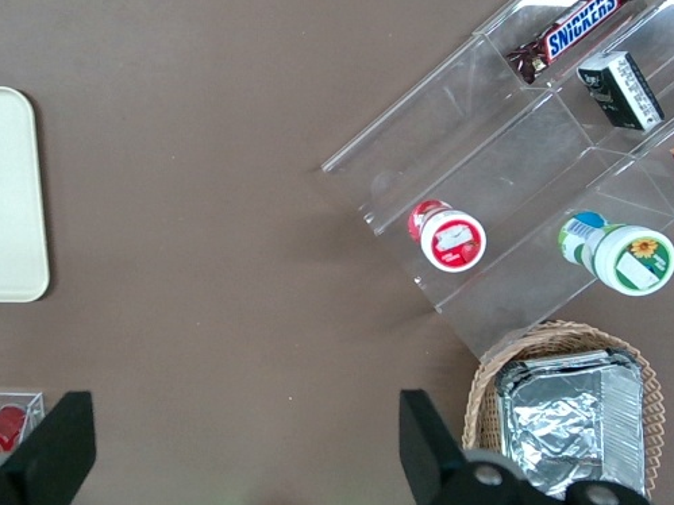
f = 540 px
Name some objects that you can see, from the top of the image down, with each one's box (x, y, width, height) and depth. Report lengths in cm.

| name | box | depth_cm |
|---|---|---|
| white red-lidded container | [408, 200, 80, 73] | 42.3 |
| wicker basket | [462, 320, 203, 176] | 62.4 |

